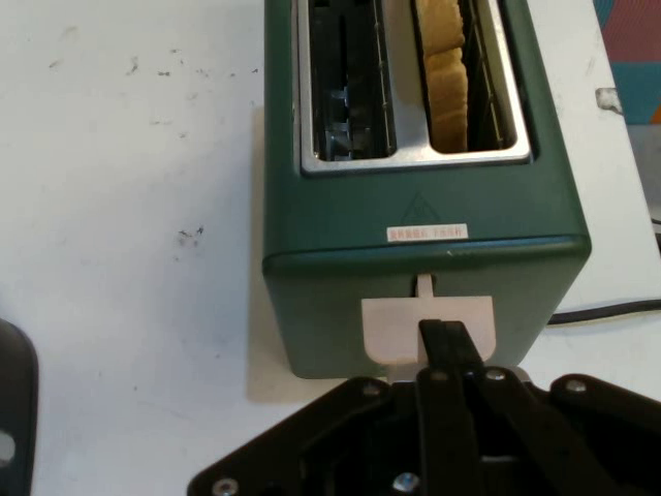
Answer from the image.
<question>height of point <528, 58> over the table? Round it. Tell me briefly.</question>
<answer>Measured up from the table, point <528, 58> is at 16 centimetres.</answer>
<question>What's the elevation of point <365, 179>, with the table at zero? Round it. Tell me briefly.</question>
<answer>Relative to the table, the height of point <365, 179> is 16 centimetres.</answer>
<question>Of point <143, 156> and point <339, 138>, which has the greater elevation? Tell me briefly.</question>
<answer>The one that's higher is point <339, 138>.</answer>
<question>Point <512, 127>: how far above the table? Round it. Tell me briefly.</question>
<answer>Relative to the table, the height of point <512, 127> is 16 centimetres.</answer>
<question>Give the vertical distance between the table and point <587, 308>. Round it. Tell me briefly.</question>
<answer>Measured up from the table, point <587, 308> is at 0 centimetres.</answer>
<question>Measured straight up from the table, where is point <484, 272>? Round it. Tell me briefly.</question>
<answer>Relative to the table, the height of point <484, 272> is 15 centimetres.</answer>
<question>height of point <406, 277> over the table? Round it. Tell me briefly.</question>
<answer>Relative to the table, the height of point <406, 277> is 15 centimetres.</answer>
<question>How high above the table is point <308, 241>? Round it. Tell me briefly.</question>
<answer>Measured up from the table, point <308, 241> is at 16 centimetres.</answer>
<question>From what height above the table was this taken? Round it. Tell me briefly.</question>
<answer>The camera is 37 centimetres above the table.</answer>
